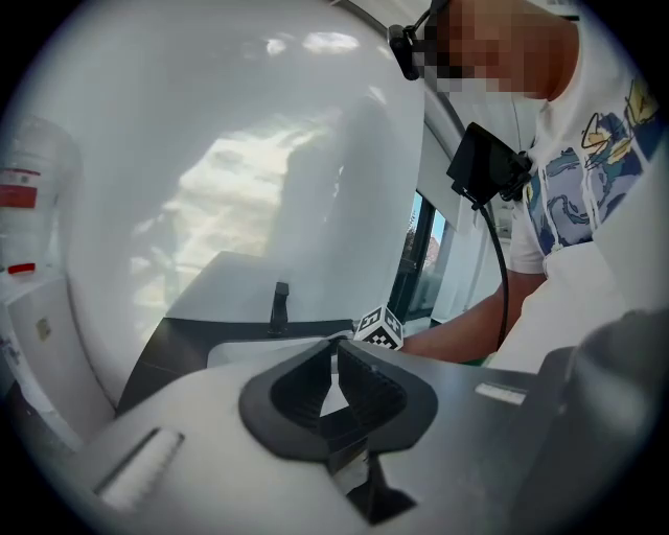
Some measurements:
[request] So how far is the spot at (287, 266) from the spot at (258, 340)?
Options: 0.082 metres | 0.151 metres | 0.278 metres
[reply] 0.278 metres
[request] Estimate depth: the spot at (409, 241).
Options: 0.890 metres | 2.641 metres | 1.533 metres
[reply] 1.533 metres
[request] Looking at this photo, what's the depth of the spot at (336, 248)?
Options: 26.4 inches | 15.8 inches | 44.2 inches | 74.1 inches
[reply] 26.4 inches
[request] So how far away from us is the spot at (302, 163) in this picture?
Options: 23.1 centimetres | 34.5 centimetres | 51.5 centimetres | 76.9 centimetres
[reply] 51.5 centimetres
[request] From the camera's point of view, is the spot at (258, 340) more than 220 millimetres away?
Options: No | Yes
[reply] Yes
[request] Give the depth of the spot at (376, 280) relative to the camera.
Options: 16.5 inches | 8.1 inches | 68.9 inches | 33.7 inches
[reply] 33.7 inches
